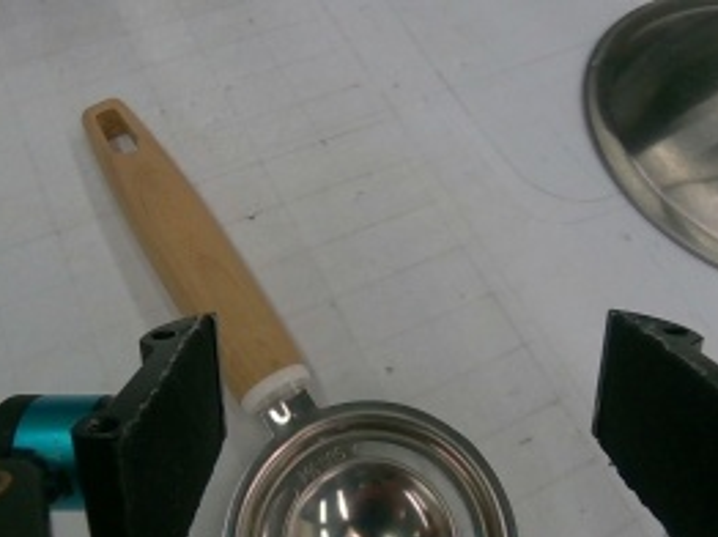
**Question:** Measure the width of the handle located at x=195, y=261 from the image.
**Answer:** 2.2 cm

